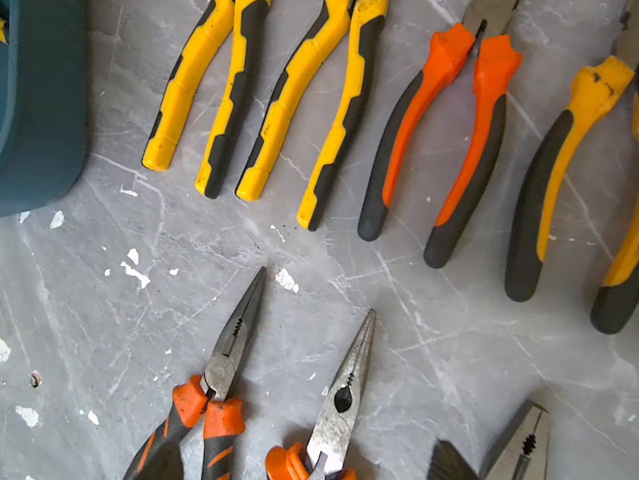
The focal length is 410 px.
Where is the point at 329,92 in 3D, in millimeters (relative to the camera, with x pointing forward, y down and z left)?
(234, -79, -6)

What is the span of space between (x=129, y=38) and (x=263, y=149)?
0.138 meters

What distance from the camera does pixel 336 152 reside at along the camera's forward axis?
214 mm

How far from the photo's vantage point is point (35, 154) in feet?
0.727

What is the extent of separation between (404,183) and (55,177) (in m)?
0.211

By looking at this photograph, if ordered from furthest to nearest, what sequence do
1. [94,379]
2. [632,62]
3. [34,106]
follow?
[94,379]
[34,106]
[632,62]

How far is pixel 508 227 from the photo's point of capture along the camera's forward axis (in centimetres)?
20.6

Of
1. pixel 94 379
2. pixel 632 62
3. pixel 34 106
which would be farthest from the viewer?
pixel 94 379

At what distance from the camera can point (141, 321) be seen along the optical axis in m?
0.245

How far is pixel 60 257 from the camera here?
26.3 centimetres

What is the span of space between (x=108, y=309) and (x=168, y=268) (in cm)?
4.9

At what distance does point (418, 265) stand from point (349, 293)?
0.125 ft

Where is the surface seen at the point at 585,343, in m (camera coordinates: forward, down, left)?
(0.194, 0.044, -0.121)

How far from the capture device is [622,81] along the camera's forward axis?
0.184m

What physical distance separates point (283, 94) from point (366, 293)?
0.363 ft

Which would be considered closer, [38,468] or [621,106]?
[621,106]

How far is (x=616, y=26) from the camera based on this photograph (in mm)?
205

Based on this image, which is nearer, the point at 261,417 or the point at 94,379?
the point at 261,417

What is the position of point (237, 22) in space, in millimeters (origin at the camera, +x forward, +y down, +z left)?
(232, -118, 48)

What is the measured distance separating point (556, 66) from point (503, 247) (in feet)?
0.291

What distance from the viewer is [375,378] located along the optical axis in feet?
0.696

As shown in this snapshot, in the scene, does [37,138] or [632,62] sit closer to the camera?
[632,62]

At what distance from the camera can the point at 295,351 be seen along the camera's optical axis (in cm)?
22.3
